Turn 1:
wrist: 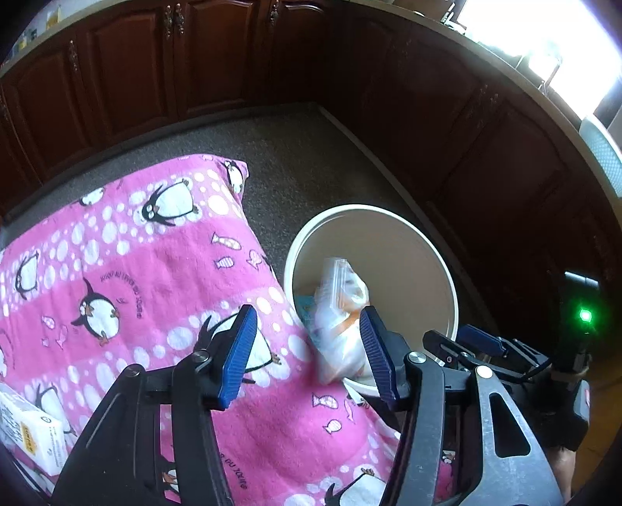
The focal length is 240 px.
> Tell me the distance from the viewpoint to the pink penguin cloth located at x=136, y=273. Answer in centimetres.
15 centimeters
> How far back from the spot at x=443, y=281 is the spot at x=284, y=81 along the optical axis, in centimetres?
68 centimeters
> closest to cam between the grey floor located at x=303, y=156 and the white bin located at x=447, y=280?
The white bin
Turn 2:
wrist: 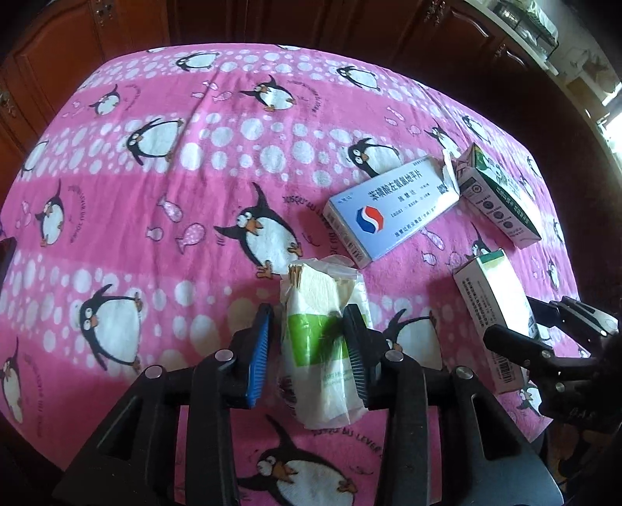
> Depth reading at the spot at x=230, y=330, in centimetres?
12 centimeters
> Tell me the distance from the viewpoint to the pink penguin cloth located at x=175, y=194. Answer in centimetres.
14 centimeters
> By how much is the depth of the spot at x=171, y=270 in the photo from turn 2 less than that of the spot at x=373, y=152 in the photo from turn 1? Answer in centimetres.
97 centimeters
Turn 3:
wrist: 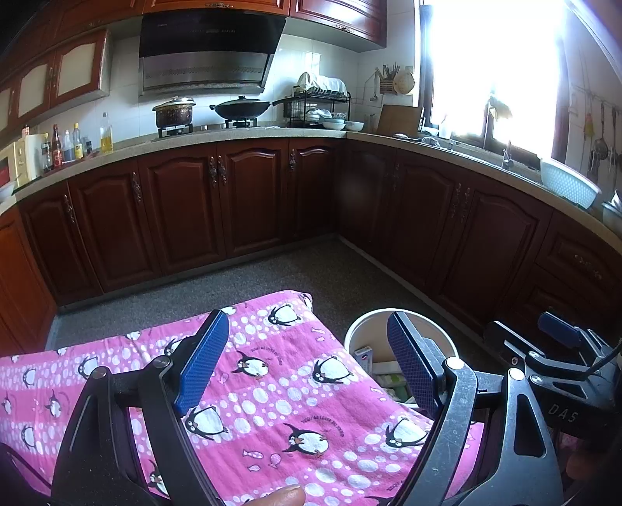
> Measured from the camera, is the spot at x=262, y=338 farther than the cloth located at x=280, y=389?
Yes
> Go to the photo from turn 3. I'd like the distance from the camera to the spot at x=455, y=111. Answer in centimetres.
123 centimeters
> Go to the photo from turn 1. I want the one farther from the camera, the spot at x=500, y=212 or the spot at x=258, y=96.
The spot at x=258, y=96
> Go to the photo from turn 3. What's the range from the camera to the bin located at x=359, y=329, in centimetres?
53 centimeters
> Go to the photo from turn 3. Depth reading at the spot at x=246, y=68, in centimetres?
125 centimeters
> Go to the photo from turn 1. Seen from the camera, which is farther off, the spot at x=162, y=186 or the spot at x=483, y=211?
The spot at x=483, y=211
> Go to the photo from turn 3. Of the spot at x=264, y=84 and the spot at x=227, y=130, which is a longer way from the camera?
The spot at x=264, y=84
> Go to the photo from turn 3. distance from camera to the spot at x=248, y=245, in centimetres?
142 centimeters
